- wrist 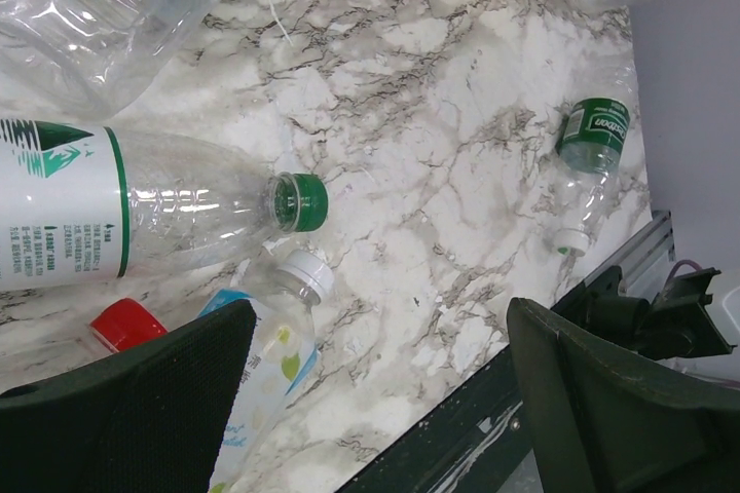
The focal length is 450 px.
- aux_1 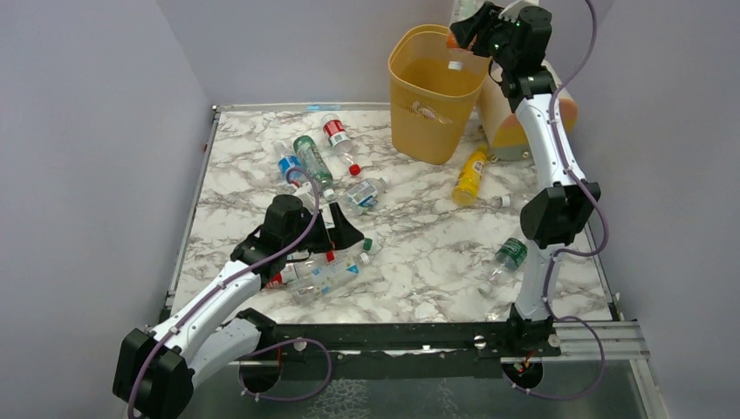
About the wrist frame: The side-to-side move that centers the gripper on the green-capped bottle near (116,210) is 9.5 cm to the left.
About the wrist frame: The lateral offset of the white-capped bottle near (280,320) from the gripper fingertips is 4.9 cm to the left.
